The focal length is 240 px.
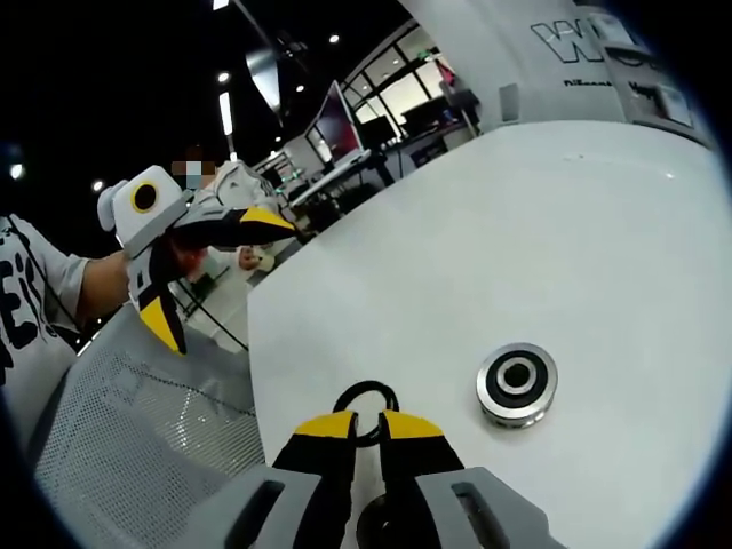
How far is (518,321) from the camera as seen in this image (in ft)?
0.445

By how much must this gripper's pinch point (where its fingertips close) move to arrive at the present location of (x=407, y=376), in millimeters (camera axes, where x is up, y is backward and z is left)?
(5, -26, -22)

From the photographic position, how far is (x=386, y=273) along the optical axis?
26.8cm

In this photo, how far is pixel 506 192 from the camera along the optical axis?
0.276 m

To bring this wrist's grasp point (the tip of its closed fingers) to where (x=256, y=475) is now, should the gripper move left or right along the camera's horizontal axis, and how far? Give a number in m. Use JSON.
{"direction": "left", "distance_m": 0.036}

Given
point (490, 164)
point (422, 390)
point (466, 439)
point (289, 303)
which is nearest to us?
point (466, 439)

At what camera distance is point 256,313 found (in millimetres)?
391

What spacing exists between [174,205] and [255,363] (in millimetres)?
204

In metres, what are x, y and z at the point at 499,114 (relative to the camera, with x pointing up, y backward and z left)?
(1.562, -1.487, -1.157)

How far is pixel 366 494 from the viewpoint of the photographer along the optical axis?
98 mm

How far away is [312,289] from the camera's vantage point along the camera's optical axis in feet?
1.104

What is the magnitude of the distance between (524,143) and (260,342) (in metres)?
0.711

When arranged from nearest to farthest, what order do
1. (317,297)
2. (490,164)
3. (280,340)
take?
1. (280,340)
2. (317,297)
3. (490,164)

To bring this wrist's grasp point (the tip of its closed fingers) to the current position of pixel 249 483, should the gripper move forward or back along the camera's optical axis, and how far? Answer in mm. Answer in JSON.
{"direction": "back", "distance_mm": 81}

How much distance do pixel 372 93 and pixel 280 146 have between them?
6.951ft

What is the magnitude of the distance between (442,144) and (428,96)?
145.5cm

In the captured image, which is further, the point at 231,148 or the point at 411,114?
the point at 231,148

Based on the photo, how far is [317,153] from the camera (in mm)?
4314

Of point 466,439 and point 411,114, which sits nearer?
point 466,439

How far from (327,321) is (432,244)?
5.72 inches

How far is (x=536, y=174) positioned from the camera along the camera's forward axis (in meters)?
0.274

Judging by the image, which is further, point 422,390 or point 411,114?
point 411,114

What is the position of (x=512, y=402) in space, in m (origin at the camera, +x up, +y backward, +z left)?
(-0.050, -0.087, -0.065)

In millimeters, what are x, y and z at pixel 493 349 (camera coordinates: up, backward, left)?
(-36, -132, -77)

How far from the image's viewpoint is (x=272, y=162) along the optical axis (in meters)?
4.045

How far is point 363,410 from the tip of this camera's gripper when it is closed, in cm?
2.9

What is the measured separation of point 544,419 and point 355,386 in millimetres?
127
